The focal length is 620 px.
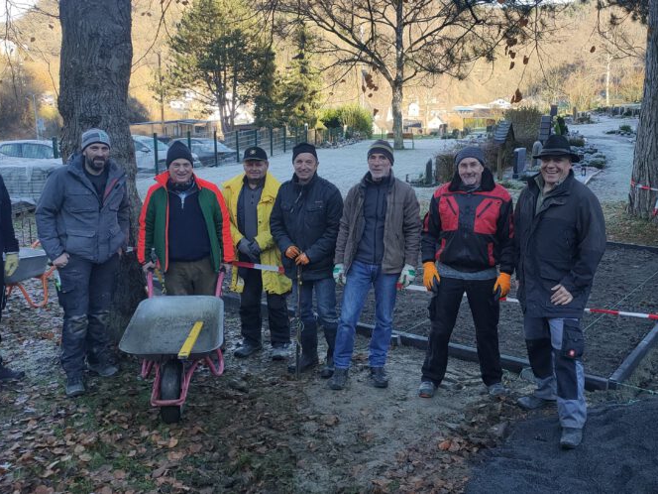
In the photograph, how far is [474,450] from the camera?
3830 mm

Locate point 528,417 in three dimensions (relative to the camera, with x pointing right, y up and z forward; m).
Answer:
(1.40, -1.19, 4.29)

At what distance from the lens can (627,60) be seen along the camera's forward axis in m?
76.8

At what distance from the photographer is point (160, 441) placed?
4036mm

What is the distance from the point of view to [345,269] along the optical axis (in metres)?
4.85

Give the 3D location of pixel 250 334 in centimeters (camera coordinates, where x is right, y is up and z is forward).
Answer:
(-73, -81, 573)

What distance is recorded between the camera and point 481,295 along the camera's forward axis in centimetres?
445

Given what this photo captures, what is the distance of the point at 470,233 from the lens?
4.36 m

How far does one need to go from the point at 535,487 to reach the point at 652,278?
18.3ft

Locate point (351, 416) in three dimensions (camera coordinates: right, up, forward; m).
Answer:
(0.16, -1.21, 4.42)

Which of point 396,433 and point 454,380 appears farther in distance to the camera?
point 454,380

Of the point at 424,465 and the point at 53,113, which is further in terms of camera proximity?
the point at 53,113

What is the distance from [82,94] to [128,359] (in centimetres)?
237

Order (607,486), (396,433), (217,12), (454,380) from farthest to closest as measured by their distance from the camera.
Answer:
(217,12), (454,380), (396,433), (607,486)

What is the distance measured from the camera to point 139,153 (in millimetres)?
21357

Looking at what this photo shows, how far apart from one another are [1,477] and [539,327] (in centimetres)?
350

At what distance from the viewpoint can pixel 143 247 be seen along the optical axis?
5.07m

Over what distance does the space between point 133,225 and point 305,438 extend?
279 centimetres

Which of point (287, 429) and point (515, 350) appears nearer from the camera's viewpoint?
point (287, 429)

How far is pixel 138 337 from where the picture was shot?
14.0 ft

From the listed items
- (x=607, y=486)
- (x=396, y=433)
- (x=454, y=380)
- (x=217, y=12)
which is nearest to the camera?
(x=607, y=486)

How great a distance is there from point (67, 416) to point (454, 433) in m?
2.75

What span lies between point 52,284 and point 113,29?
429 cm
